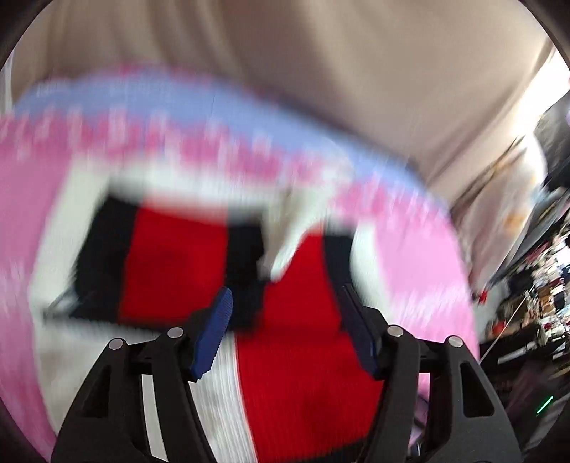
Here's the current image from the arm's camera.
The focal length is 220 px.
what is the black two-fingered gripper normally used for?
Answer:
it's used for grabbing and picking things up.
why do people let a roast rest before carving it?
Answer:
resting helps the meat hold onto its juices when you slice it.
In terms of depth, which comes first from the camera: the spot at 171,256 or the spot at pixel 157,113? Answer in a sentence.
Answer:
Of the spot at 171,256 and the spot at pixel 157,113, the camera is closer to the spot at 171,256.
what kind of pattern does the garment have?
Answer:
big blocks of different colours
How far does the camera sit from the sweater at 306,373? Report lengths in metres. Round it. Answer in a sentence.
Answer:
The camera sees the sweater at 306,373 at a depth of 0.20m.
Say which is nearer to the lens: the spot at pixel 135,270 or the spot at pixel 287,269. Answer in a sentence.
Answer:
Weighing the spot at pixel 135,270 against the spot at pixel 287,269 for camera distance, the nearer is the spot at pixel 135,270.
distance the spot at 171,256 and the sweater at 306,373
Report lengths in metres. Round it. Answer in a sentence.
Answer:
As the crow flies, the spot at 171,256 to the sweater at 306,373 is 0.19m.
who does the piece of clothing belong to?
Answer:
i can't tell who owns it just from the photo.
